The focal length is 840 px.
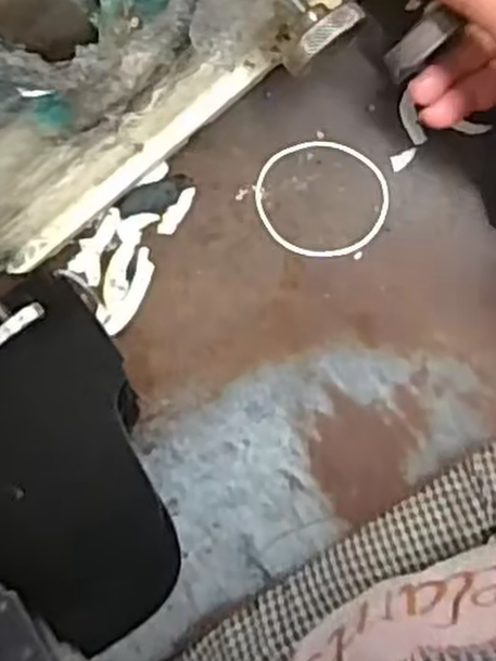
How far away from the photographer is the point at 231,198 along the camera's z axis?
1.189ft

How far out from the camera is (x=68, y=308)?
364 millimetres

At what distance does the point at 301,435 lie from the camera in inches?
14.91

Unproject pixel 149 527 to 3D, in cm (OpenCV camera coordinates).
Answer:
(-3.8, 7.8, 38.2)

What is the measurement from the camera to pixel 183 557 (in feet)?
1.298

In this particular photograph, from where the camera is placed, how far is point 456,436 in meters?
0.370

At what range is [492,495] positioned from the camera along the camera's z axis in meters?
0.363

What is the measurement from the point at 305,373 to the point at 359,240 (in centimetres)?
6.2

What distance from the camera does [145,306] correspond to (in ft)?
1.233

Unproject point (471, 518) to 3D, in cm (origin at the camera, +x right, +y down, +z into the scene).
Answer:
(9.5, 7.7, 36.4)

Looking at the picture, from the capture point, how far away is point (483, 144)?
33.9 centimetres

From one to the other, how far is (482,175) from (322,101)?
75 mm

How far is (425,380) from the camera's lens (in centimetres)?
36.7

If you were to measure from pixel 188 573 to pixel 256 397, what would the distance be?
82 mm

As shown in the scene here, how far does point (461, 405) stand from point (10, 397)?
0.189 metres

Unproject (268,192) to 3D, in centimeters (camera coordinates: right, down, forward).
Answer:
(0.9, -6.0, 36.1)
